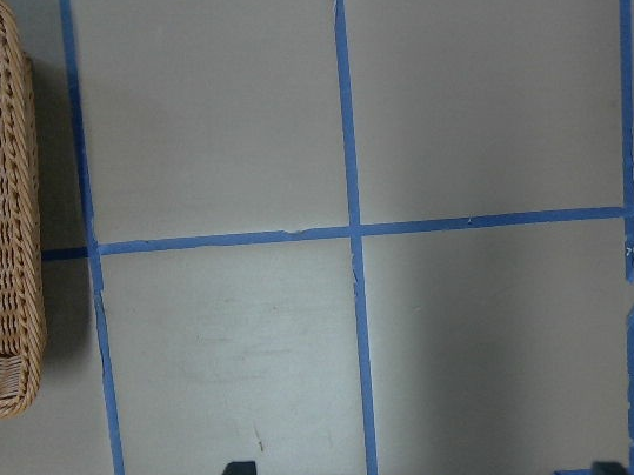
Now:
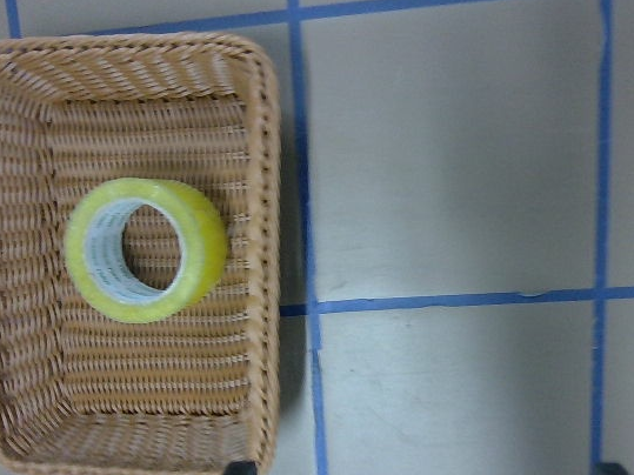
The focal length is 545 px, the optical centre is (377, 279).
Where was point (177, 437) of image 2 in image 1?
out of view
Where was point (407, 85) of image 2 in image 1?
[167, 39]
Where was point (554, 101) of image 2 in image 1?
[299, 51]
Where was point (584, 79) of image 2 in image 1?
[324, 30]
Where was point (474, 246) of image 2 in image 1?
[239, 186]
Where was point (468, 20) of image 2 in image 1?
out of view
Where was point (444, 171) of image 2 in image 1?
[206, 117]
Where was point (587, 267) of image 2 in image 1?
[342, 203]
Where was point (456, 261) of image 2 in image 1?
[224, 201]
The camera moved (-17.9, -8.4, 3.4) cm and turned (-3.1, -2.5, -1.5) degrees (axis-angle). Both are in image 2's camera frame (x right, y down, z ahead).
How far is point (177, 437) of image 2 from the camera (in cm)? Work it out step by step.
Match in image 1: out of view, so can't triangulate
Depth ≈ 46.2 cm
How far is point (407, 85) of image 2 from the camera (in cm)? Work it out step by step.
Match in image 1: (167, 39)
Lens distortion: small
With the camera's turn undone = (167, 39) rotated by (3.1, 2.5, 1.5) degrees = (196, 2)
Parallax in x = 196 − 407 = -211 px
Pixels from centre = 196 − 377 = -181 px
Depth = (focal length × move right − pixels from centre × move ahead) ÷ parallax = (545 × (-17.9) − (-181) × 3.4) ÷ (-211) = (-9755.5 − (-615.4)) ÷ (-211) = -9140.1 ÷ (-211) = 43.3 cm
